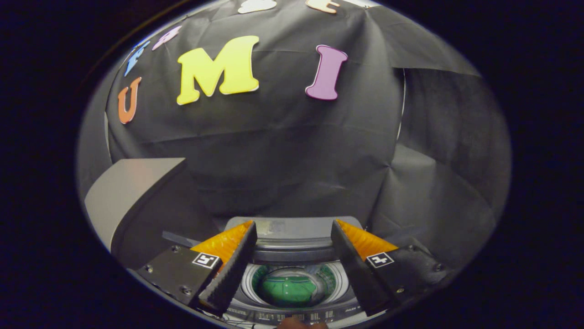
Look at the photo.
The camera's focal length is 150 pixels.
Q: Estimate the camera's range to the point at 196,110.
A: Roughly 44.7 centimeters.
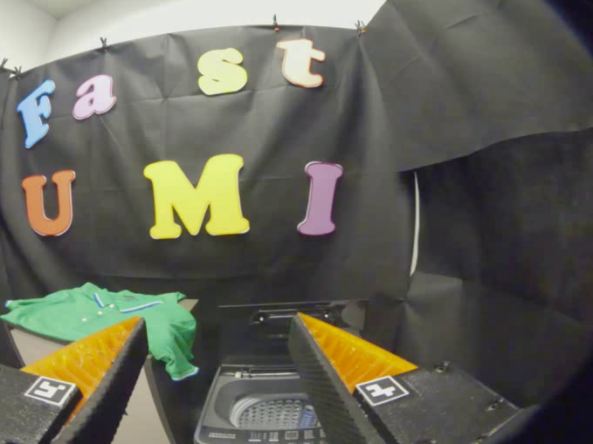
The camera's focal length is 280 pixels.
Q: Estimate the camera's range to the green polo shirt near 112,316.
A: Roughly 45.6 centimeters.
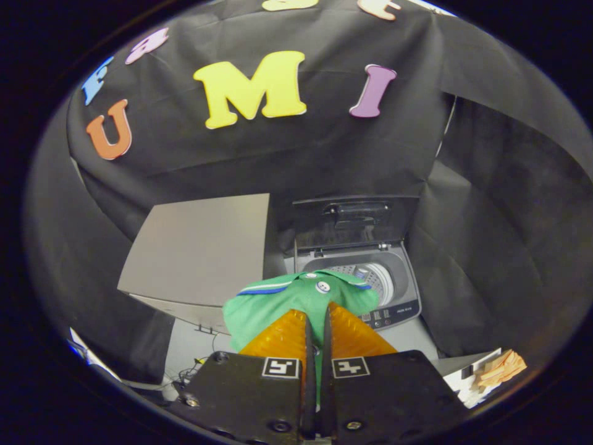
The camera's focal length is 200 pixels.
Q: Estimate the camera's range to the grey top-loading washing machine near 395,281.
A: Roughly 57.6 centimeters.
